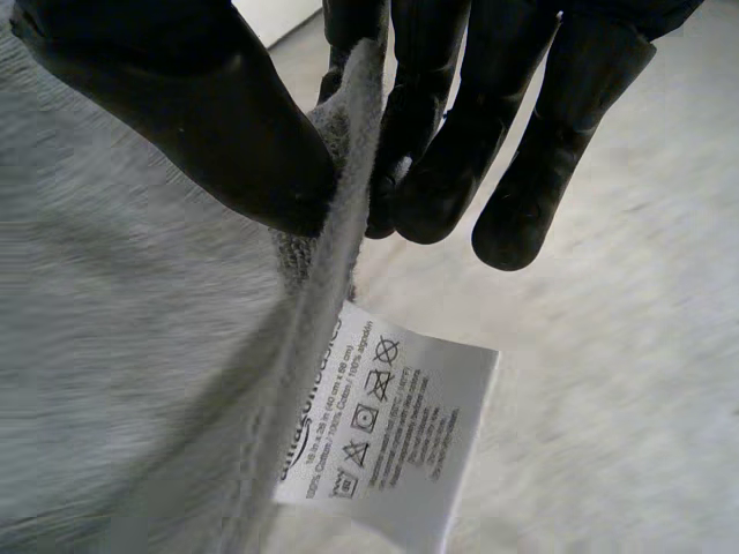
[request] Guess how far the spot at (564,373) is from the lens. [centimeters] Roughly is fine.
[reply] Roughly 58 centimeters.
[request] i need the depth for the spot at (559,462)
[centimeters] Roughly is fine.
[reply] Depth: 52 centimeters.
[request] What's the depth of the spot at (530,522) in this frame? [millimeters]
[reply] Roughly 487 millimeters from the viewpoint.
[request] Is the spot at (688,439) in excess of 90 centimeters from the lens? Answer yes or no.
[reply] no
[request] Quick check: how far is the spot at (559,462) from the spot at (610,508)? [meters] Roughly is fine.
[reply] Estimated: 0.06 meters.
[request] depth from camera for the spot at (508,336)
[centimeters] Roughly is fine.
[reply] 61 centimeters from the camera.
